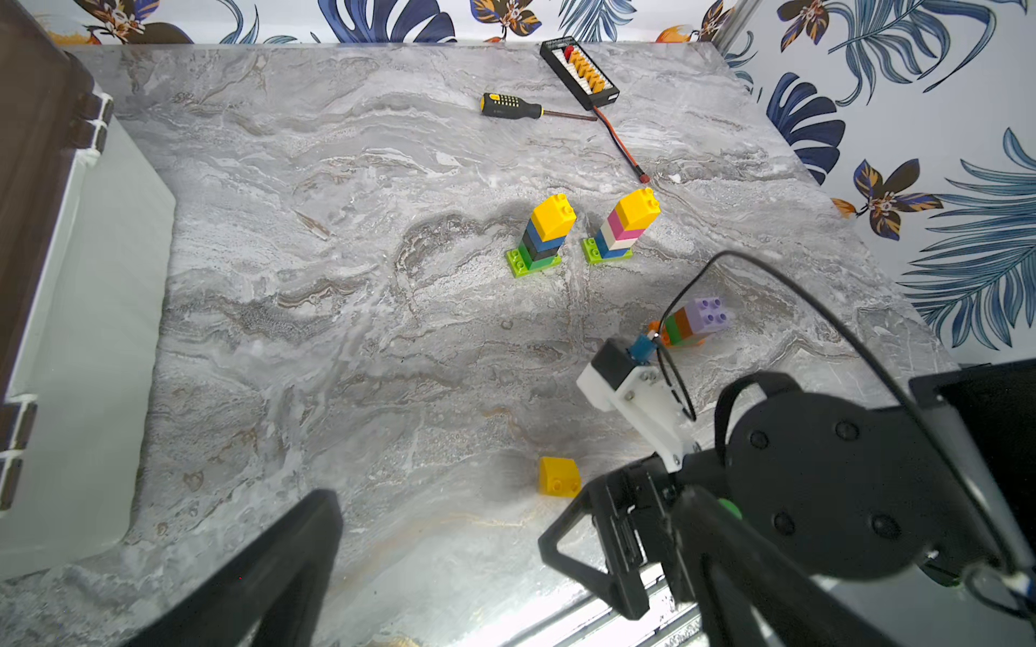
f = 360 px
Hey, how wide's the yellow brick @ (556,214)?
1.7 inches.
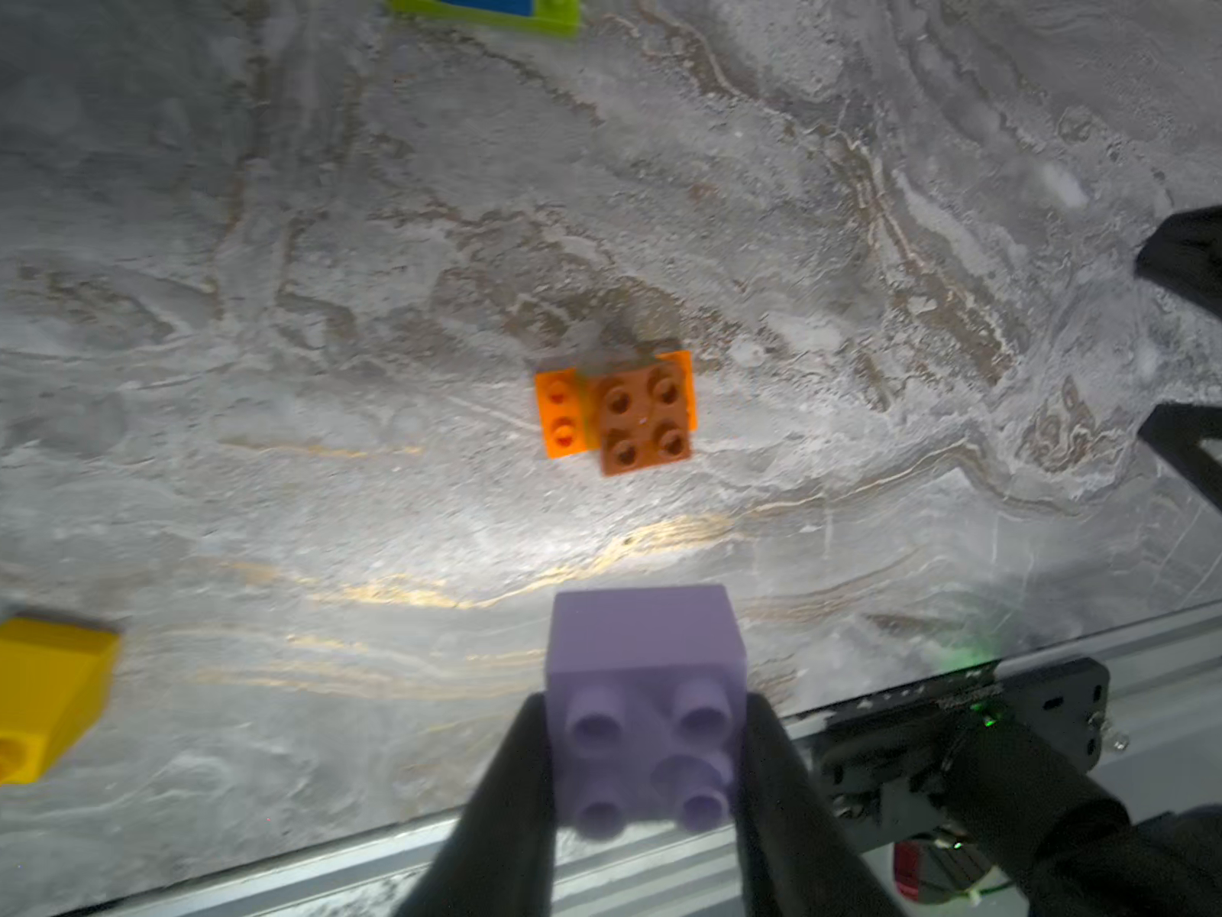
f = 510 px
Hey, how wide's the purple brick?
1.2 inches.
